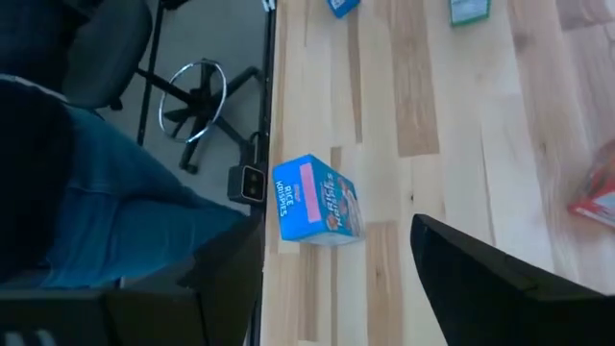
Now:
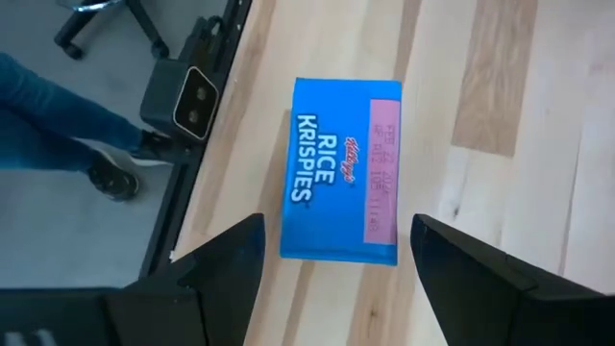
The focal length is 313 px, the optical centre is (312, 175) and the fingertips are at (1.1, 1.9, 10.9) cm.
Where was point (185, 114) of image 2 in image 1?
[249, 191]
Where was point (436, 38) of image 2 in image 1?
[374, 98]
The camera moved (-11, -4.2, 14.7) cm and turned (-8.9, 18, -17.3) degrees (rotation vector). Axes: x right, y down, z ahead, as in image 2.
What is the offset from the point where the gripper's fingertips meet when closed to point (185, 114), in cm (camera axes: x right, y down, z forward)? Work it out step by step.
Same point in image 1: (249, 191)
Lens distortion: small
Without the rotation = (249, 191) rotated by (8.9, -18, 17.3) degrees = (142, 103)
Parallax in x = 142 − 185 = -43 px
Pixels from centre = 142 − 312 = -170 px
Depth = (focal length × move right − pixels from centre × move ahead) / parallax = (313 × (-11) − (-170) × 14.7) / (-43) = (-3443 − (-2499)) / (-43) = -944 / (-43) = 22.0 cm
Right of the camera = (x − centre x) × depth / focal length = (185 − 312) × 22.0 / 313 = -8.9 cm
Down from the camera = (y − centre y) × depth / focal length = (114 − 175) × 22.0 / 313 = -4.3 cm
From the fingertips = (right, down, depth) − fingertips = (-8.9, -4.3, 22.0) − (1.1, 1.9, 10.9) = (-10.0, -6.2, 11.1) cm
Between the fingers? no
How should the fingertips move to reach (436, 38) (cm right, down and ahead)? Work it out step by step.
Same point in image 1: (374, 98)
Lens distortion: small
Without the rotation = (374, 98) rotated by (8.9, -18, 17.3) degrees = (305, 55)
Parallax in x = 305 − 436 = -131 px
Pixels from centre = 305 − 312 = -7 px
Depth = (focal length × move right − pixels from centre × move ahead) / parallax = (313 × (-11) − (-7) × 14.7) / (-131) = (-3443 − (-102.9)) / (-131) = -3340.1 / (-131) = 25.5 cm
Right of the camera ≈ 10.3 cm
Down from the camera ≈ -11.3 cm
From the fingertips = (right, down, depth) − fingertips = (10.3, -11.3, 25.5) − (1.1, 1.9, 10.9) = (9.2, -13.2, 14.6) cm
Between the fingers? no
